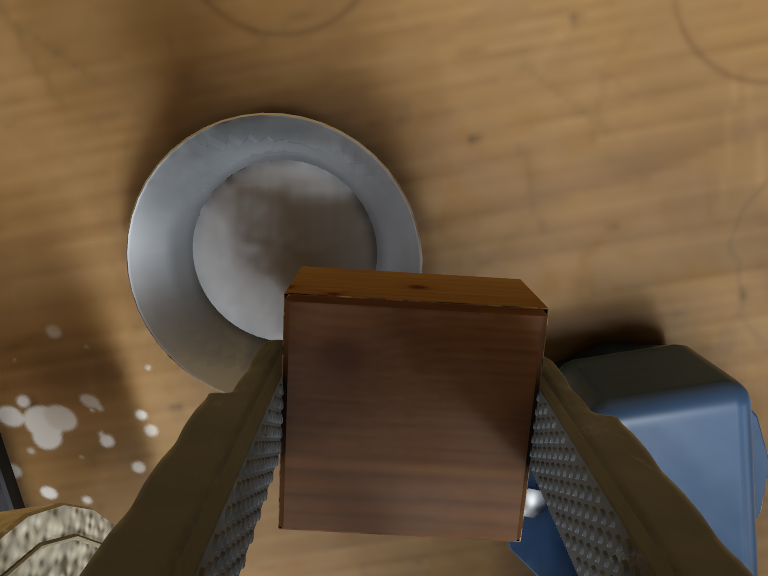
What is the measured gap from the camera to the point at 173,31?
311mm

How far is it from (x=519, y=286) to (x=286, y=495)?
9.2 centimetres

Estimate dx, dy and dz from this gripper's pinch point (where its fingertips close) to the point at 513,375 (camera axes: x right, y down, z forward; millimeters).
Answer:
(28, -7, -33)

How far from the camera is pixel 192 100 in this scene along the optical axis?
0.319 metres

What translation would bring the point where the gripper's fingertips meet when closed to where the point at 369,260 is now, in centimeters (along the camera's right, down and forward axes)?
(-1.4, -4.5, 13.0)

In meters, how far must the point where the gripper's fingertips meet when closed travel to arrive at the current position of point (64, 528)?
0.121

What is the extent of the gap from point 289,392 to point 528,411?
6.5cm

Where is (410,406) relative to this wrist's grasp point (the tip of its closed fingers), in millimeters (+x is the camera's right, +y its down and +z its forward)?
(1, 2, -31)

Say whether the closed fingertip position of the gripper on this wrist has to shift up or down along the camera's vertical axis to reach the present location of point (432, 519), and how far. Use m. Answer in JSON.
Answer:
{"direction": "down", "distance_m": 0.035}

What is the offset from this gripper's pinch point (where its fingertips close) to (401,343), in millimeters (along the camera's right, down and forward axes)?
(-2, -16, -35)

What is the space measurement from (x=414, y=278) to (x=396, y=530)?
74 millimetres

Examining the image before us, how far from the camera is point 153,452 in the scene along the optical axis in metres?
0.363

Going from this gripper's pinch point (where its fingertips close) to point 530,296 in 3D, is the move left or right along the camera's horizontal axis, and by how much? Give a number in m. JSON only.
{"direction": "right", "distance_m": 0.035}

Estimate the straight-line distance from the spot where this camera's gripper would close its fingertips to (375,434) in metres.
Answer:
0.032

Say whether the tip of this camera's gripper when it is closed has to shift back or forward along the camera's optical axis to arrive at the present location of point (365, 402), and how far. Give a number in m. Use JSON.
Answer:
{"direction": "back", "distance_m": 0.032}

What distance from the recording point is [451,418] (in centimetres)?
17.5

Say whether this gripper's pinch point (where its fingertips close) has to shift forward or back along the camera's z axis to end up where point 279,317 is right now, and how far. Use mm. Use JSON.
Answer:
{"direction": "forward", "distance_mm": 137}

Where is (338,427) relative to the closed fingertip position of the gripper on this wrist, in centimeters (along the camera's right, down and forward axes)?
(-1.9, 0.8, -3.0)

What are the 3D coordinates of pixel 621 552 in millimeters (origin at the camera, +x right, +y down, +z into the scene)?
(42, 47, 114)

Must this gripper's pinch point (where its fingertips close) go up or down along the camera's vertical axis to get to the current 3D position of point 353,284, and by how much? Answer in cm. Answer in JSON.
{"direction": "up", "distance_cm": 3.2}
